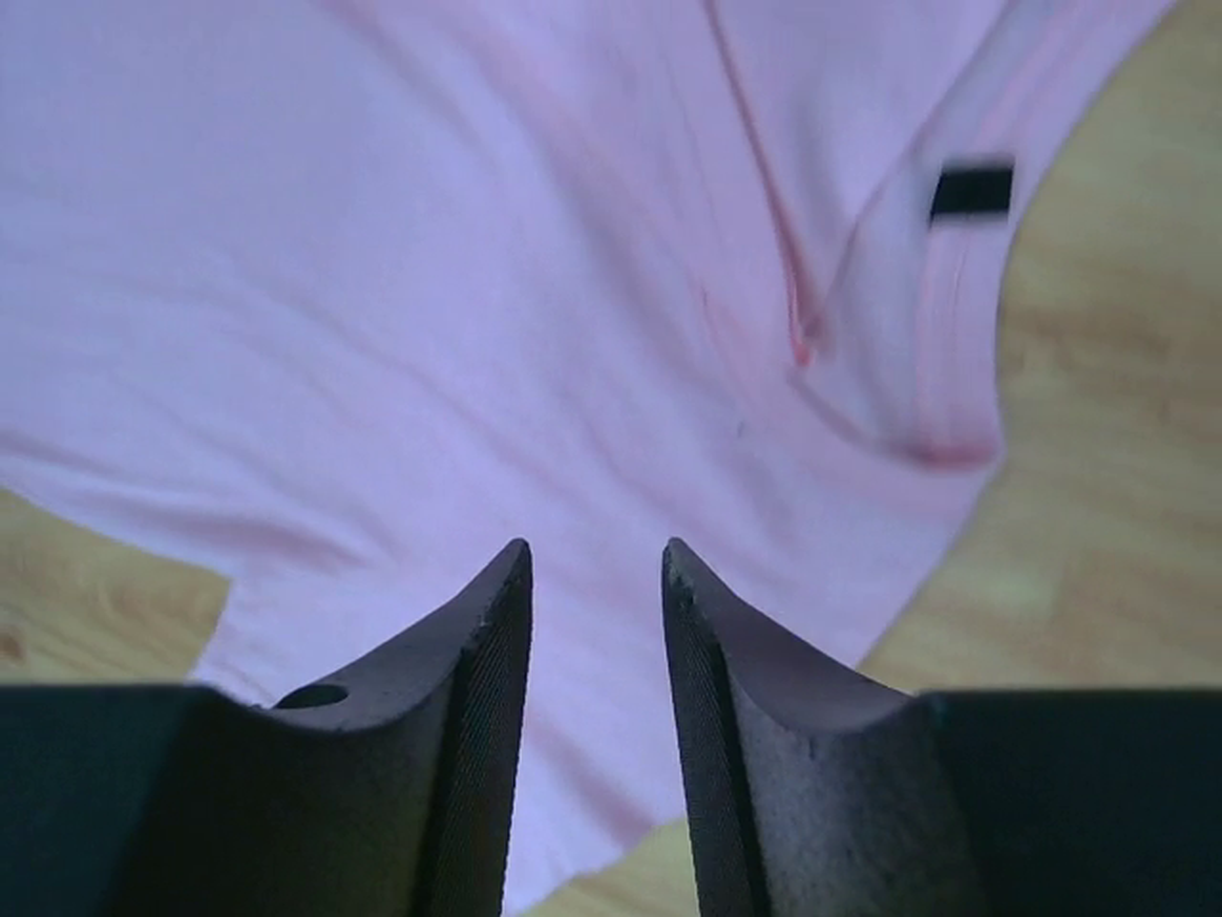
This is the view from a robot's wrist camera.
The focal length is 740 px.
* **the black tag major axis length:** 2.1 cm
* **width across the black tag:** 1.4 cm
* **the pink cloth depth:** 26.6 cm
